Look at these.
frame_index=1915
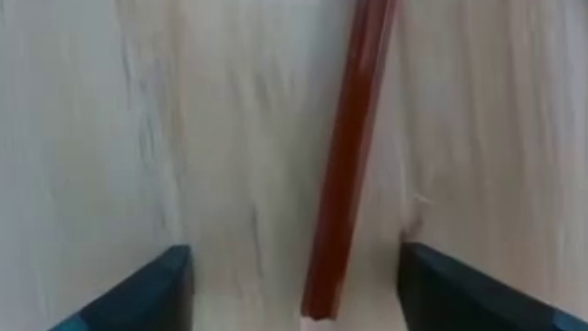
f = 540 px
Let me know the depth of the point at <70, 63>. About 11 centimeters.
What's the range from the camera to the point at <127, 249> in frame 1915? About 11 centimeters.
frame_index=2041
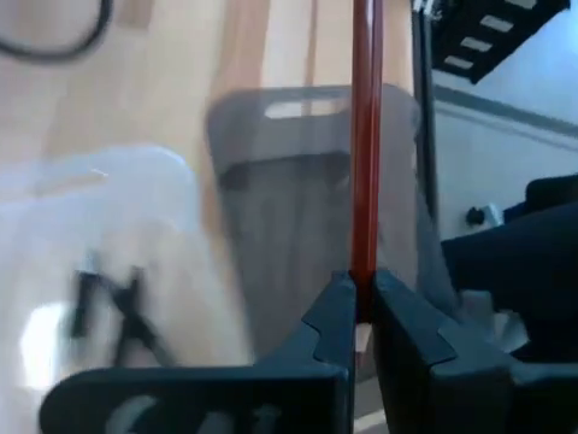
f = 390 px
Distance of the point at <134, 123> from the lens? About 29 centimeters.
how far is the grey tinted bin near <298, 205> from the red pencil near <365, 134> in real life About 21 centimeters.
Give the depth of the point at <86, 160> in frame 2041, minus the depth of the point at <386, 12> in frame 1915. 17 centimeters.
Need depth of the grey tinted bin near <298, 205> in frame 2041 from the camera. About 30 centimeters.
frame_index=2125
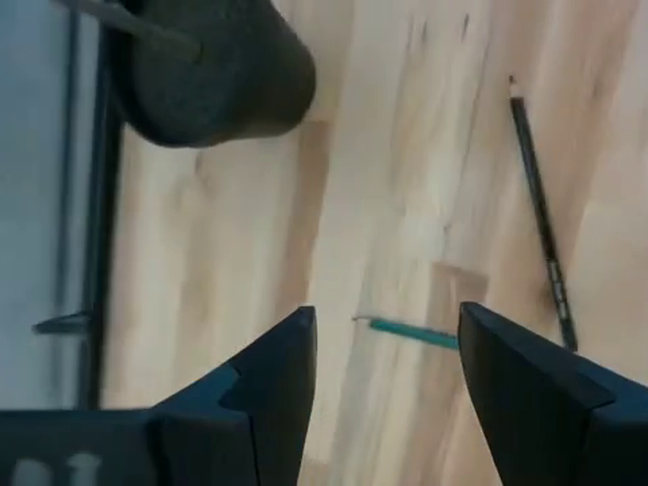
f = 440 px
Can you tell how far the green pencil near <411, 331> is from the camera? About 32 centimeters.
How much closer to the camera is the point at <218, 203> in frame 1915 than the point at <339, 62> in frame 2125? 21 centimeters.
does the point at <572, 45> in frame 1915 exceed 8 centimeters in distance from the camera Yes.
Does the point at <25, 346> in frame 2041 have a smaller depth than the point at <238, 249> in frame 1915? No.
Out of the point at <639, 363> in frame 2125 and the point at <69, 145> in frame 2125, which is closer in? The point at <639, 363> in frame 2125.
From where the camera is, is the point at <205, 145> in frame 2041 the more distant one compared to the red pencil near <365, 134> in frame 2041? Yes.
